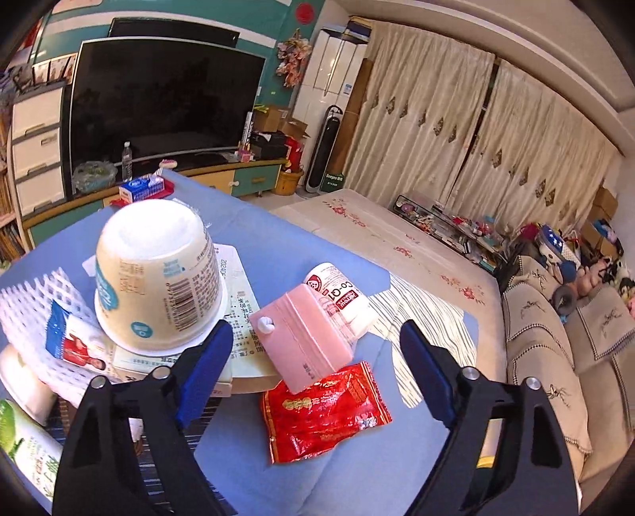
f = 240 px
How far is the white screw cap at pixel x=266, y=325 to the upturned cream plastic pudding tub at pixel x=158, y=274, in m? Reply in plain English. The vector from the white screw cap at pixel x=266, y=325 to the upturned cream plastic pudding tub at pixel x=158, y=274 has a length of 0.059 m.
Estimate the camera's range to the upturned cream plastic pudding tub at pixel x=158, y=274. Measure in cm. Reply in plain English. The upturned cream plastic pudding tub at pixel x=158, y=274 has a depth from the camera of 9.1 cm.
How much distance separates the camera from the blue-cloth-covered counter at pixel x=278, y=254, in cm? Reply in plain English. The camera is separated from the blue-cloth-covered counter at pixel x=278, y=254 by 31.9 cm.
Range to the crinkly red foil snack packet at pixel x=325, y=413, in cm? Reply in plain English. From where the picture was taken, the crinkly red foil snack packet at pixel x=325, y=413 is about 17.0 cm away.
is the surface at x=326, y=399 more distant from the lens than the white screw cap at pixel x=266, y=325 Yes
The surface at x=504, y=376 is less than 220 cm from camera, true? Yes
